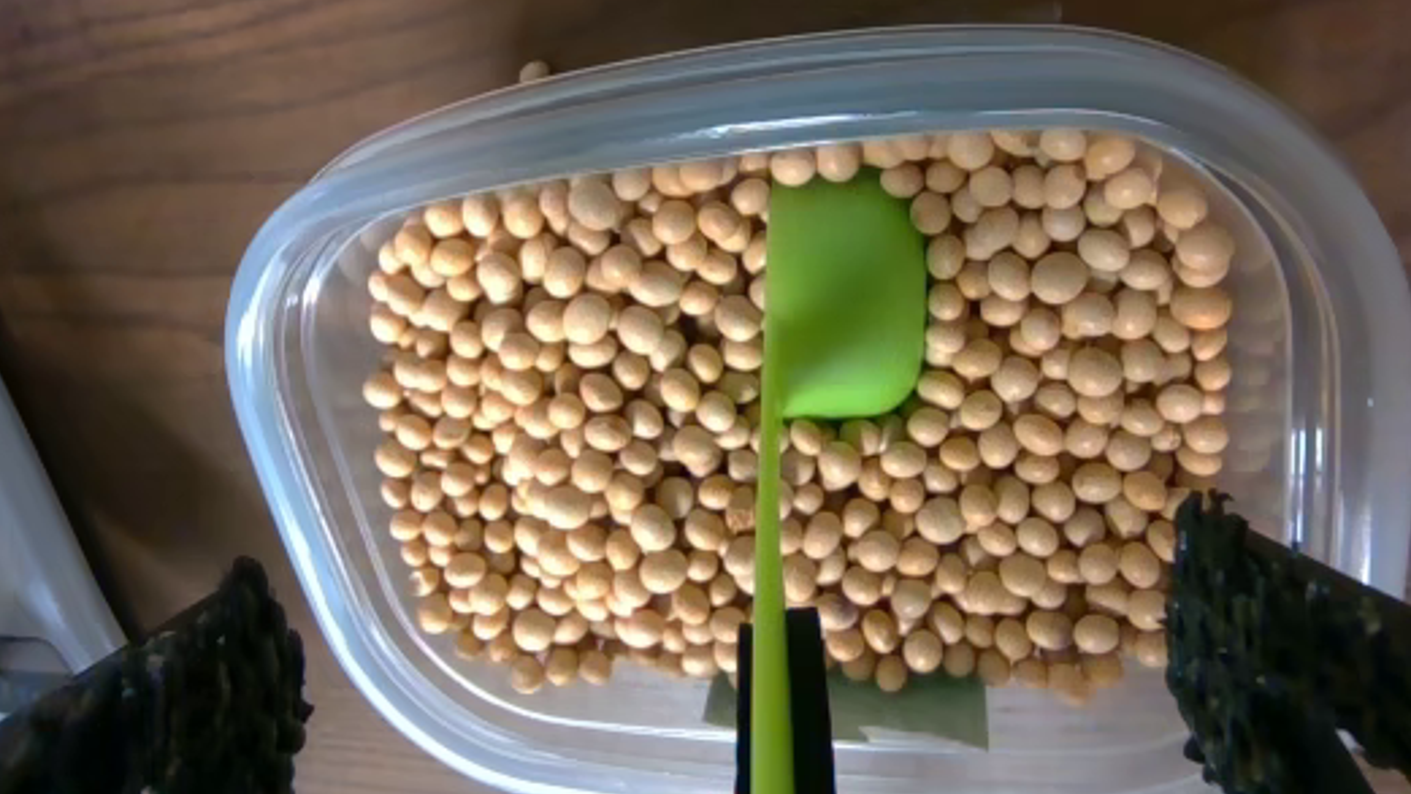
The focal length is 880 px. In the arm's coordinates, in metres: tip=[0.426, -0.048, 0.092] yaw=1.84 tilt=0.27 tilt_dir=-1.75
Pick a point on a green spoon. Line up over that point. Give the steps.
Green spoon: at (849, 310)
Where the gripper would land: (776, 427)
Offset right in the image ~ 0.010 m
Offset up in the image ~ 0.022 m
Image right, in the arm's axes = (cos(yaw), sin(yaw)) = (cos(1.84), sin(1.84)) = (-0.266, 0.964)
Image up, in the arm's axes = (-sin(yaw), cos(yaw)) = (-0.964, -0.266)
Move = offset right * image right + offset up * image up = 0.010 * (-0.266, 0.964) + 0.022 * (-0.964, -0.266) = (-0.024, 0.004) m
Goal = tip + move = (0.426, -0.048) + (-0.024, 0.004) = (0.402, -0.044) m
Length of the move = sqrt((-0.024)**2 + 0.004**2) = 0.024 m
Lined up before moving (within 0.02 m)? 0.024 >= 0.02, so no
